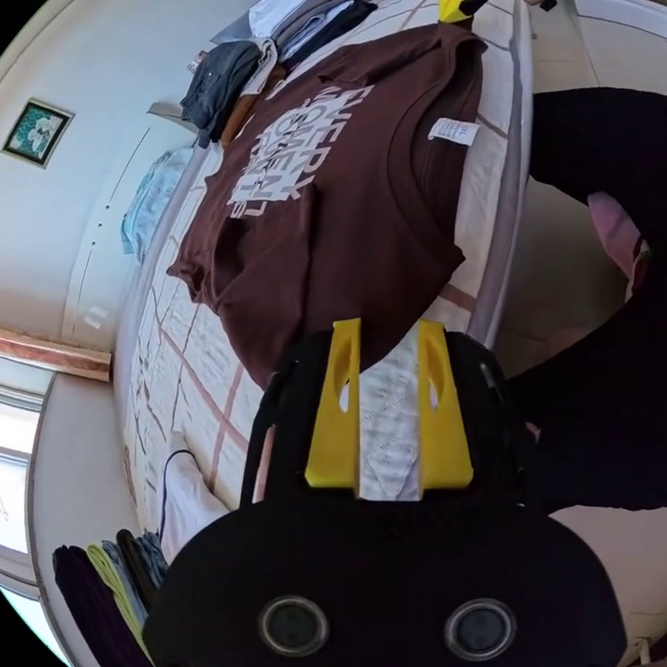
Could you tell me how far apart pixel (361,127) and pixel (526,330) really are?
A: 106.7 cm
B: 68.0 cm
B
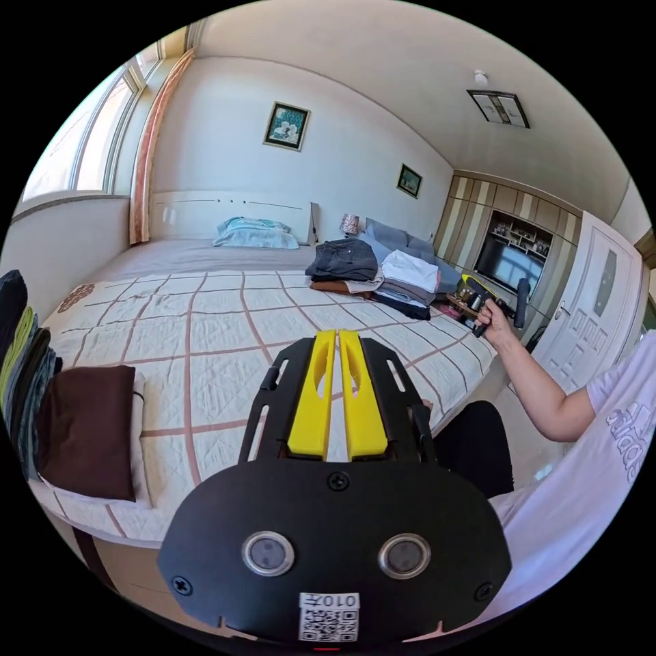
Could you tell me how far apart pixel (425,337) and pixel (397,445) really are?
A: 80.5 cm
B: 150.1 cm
A
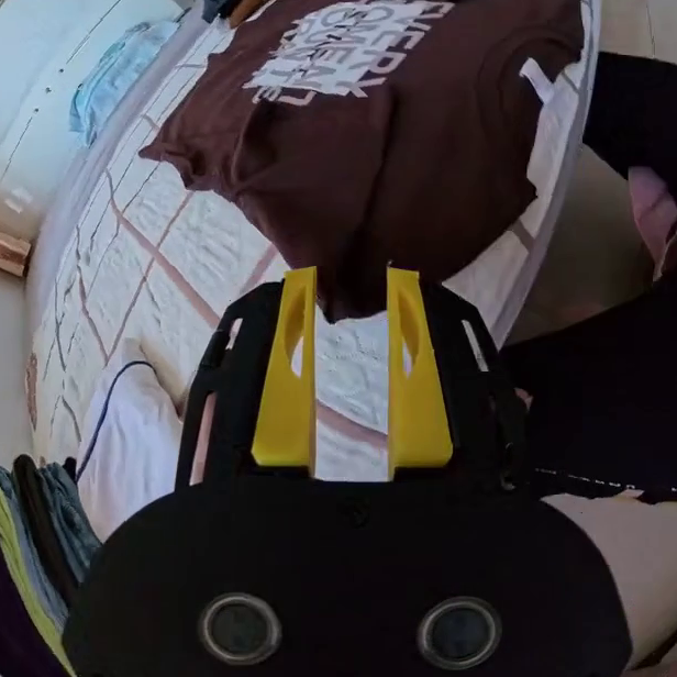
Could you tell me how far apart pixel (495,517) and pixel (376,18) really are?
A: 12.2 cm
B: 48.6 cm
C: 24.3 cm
B
